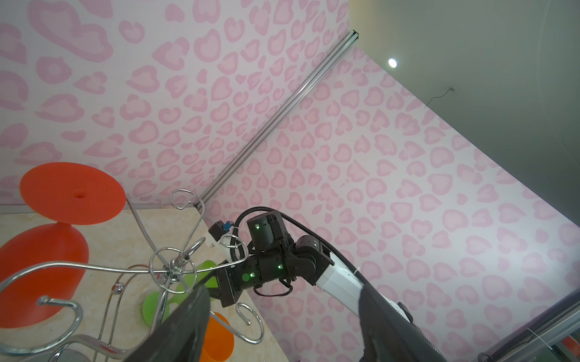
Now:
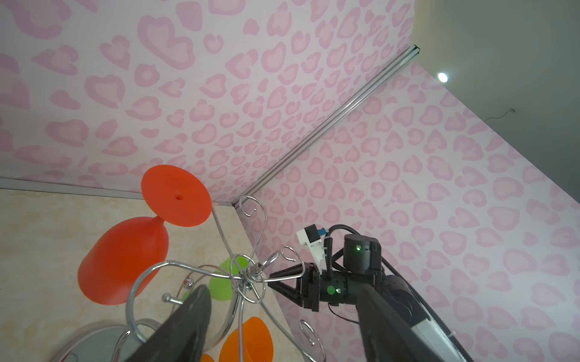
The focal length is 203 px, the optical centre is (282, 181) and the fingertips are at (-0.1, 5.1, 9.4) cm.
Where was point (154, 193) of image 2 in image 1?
[41, 193]
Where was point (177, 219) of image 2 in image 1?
[77, 218]
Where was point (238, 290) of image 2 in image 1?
[161, 284]
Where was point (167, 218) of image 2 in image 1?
[65, 219]
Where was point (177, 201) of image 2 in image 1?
[77, 200]
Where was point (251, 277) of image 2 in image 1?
[175, 269]
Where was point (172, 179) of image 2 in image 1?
[69, 177]
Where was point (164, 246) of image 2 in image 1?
[79, 252]
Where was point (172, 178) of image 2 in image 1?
[70, 176]
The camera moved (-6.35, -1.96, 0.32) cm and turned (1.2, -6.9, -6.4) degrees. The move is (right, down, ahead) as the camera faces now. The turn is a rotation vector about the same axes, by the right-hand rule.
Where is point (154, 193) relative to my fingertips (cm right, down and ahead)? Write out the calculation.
Same point in image 1: (41, 193)
Lens distortion: small
With the camera's turn undone = (41, 193) rotated by (-1.2, 6.9, 6.4) degrees = (93, 173)
Parallax in x = 93 - 154 = -61 px
Pixels from centre = 93 - 282 = -189 px
Depth = (focal length × move right - pixels from centre × move ahead) / parallax = (203 × (-6.35) - (-189) × 0.32) / (-61) = (-1289.05 - (-60.48)) / (-61) = -1228.57 / (-61) = 20.1 cm
Right of the camera = (x - centre x) × depth / focal length = (154 - 282) × 20.1 / 203 = -12.7 cm
Down from the camera = (y - centre y) × depth / focal length = (193 - 181) × 20.1 / 203 = 1.2 cm
From the fingertips = (right, down, depth) - fingertips = (-12.7, 1.2, 20.1) - (-0.1, 5.1, 9.4) = (-12.6, -3.9, 10.7) cm
If I closed now, would that point be between the fingertips? no
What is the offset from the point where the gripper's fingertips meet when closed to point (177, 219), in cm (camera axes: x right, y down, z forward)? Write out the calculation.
Same point in image 1: (77, 218)
Lens distortion: small
With the camera's turn undone = (77, 218) rotated by (-1.2, 6.9, 6.4) degrees = (118, 199)
Parallax in x = 118 - 177 = -59 px
Pixels from centre = 118 - 282 = -164 px
Depth = (focal length × move right - pixels from centre × move ahead) / parallax = (203 × (-6.35) - (-164) × 0.32) / (-59) = (-1289.05 - (-52.48)) / (-59) = -1236.57 / (-59) = 21.0 cm
Right of the camera ≈ -10.9 cm
Down from the camera ≈ 3.7 cm
From the fingertips = (right, down, depth) - fingertips = (-10.9, 3.7, 21.0) - (-0.1, 5.1, 9.4) = (-10.8, -1.4, 11.6) cm
If I closed now, would that point be between the fingertips? no
